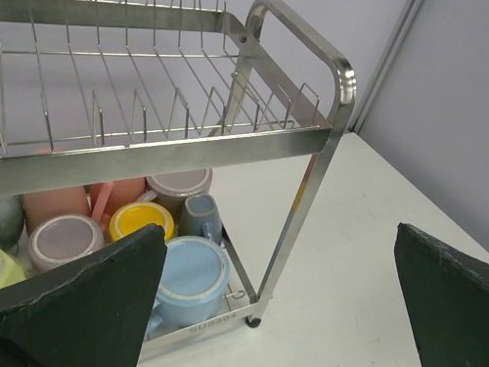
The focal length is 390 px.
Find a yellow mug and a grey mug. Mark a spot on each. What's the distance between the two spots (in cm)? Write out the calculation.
Yellow mug: at (138, 214), depth ~ 51.6 cm
Grey mug: at (200, 221), depth ~ 54.1 cm
Difference in the image plane ~ 8.0 cm
Depth difference = 54.1 - 51.6 = 2.5 cm
Straight-line distance = sqrt(difference in the image plane**2 + depth difference**2) = sqrt(8.0**2 + 2.5**2) = 8.4 cm
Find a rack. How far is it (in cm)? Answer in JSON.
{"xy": [60, 101], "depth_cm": 59.3}
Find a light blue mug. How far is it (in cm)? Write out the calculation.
Pixel: (197, 267)
Edge pixels: (182, 327), (203, 238)
Size in the image = sqrt((203 - 182)**2 + (327 - 238)**2) = 91 px
Physical size ~ 11.3 cm
Depth = focal length * physical size / size in the image = 390 * 11.3 / 91 = 48.4 cm
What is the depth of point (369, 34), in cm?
87.7
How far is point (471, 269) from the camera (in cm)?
9.6
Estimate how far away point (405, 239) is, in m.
0.136
